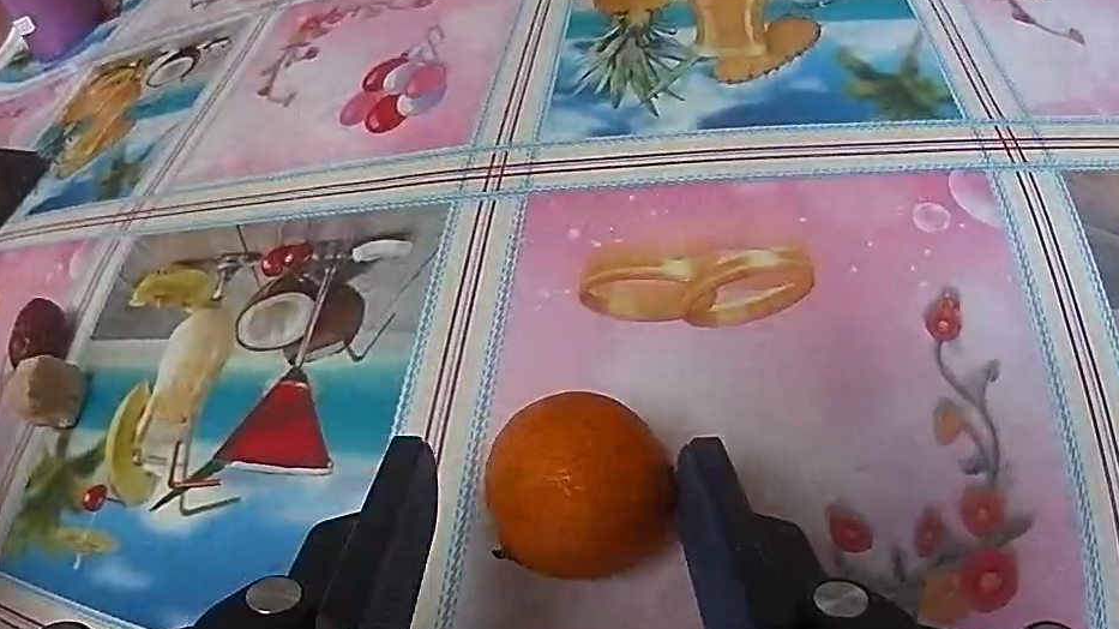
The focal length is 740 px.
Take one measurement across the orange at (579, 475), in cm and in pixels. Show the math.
True size ≈ 3.3 cm
Opposite edges: (579, 391), (579, 577)
Apparent size = 577 - 391 = 186 px
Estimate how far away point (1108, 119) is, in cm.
16.8
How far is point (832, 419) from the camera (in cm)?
13.8
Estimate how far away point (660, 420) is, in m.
0.15
